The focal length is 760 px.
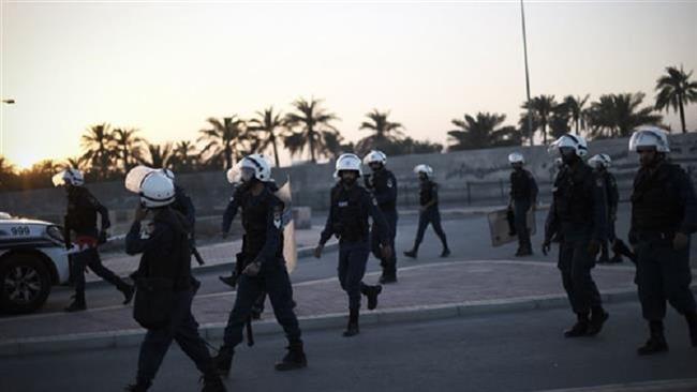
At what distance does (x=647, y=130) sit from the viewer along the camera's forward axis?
253 inches

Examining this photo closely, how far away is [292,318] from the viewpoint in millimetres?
6320

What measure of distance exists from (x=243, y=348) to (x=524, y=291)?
3.67 m

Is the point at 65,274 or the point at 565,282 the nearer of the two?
the point at 565,282

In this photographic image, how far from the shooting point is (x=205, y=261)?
1482 cm

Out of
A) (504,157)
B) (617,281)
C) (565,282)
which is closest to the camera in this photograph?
(565,282)

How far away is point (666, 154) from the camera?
6383mm

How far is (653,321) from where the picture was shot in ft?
20.5

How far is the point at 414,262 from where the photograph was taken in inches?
530

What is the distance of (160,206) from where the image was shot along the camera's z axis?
521cm

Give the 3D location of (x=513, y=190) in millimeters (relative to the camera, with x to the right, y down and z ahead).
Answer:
(2893, -104, 13320)

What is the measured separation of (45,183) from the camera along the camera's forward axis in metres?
61.8

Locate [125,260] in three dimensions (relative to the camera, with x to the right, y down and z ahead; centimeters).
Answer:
(-480, 140, 1634)

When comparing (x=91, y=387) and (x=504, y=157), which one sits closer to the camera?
(x=91, y=387)

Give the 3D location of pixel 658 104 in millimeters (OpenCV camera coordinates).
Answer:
(18662, -5511, 45562)

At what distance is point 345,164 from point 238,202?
47.6 inches

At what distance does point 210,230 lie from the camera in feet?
78.4

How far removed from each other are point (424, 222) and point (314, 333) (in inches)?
245

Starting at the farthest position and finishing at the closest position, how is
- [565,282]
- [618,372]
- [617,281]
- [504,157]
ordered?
1. [504,157]
2. [617,281]
3. [565,282]
4. [618,372]

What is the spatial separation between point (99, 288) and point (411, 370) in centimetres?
775

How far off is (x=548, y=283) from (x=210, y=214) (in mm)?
31720

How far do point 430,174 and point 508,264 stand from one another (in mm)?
2752
